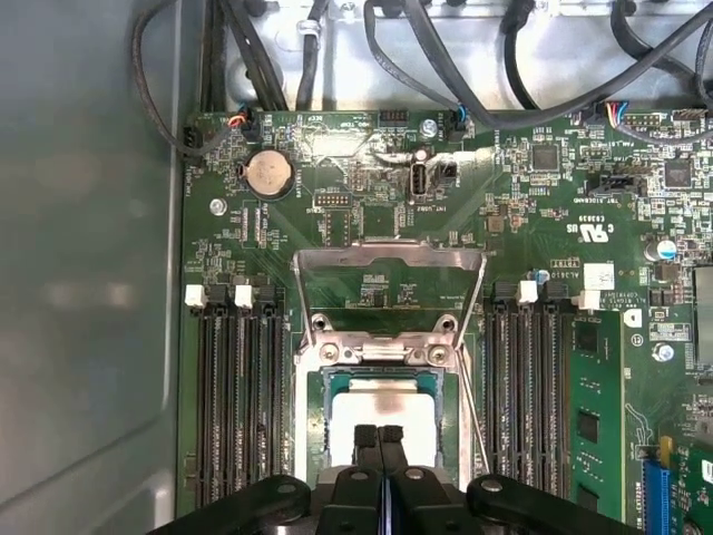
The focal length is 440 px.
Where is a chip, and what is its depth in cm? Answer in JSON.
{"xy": [676, 169], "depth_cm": 19.2}
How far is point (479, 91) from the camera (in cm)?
21.2
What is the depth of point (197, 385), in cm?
19.1
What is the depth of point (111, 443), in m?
0.15
